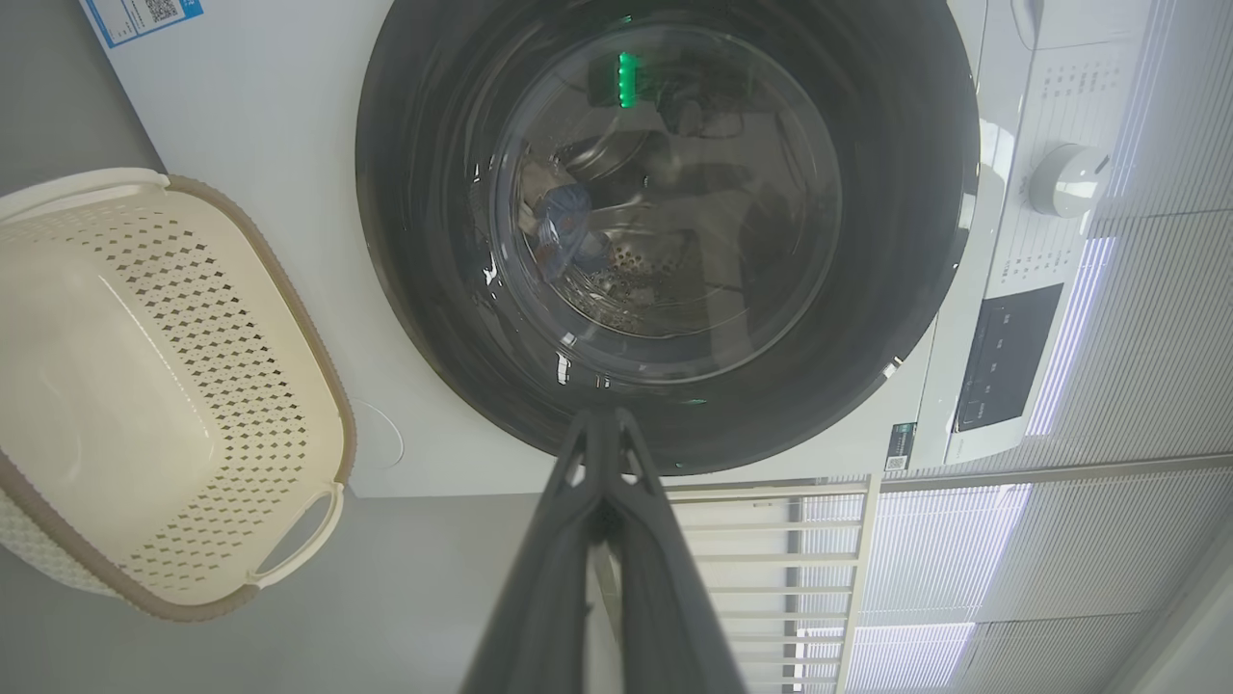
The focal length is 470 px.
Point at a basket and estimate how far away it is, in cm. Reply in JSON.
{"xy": [145, 386], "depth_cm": 39.2}
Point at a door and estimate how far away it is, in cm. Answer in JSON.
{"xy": [432, 288], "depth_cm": 39.8}
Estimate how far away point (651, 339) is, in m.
0.473
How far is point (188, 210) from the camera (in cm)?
33.4
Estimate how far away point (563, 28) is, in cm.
32.7
